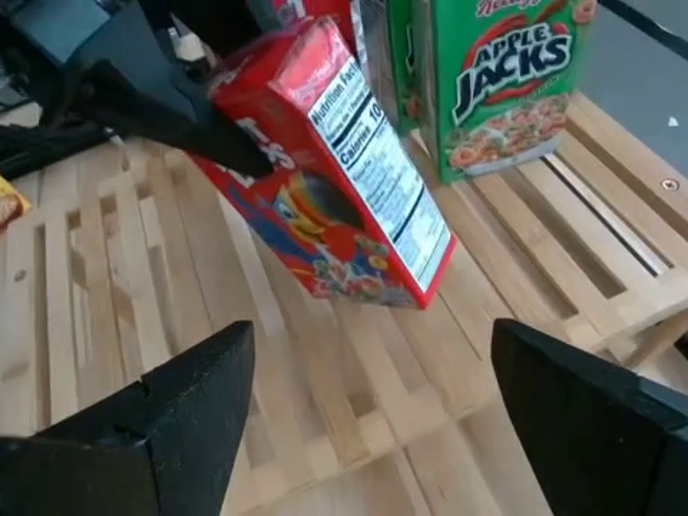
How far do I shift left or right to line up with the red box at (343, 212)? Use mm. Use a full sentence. The lateral move that lines the hand up with the red box at (343, 212) is 7 millimetres to the left.
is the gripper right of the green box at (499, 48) nope
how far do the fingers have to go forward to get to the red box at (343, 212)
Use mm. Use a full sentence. The gripper's remaining advance to be level with the red box at (343, 212) is 75 millimetres.
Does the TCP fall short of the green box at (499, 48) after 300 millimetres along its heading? nope
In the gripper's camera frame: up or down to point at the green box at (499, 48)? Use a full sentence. In image space, the end effector points at the green box at (499, 48) after moving up.
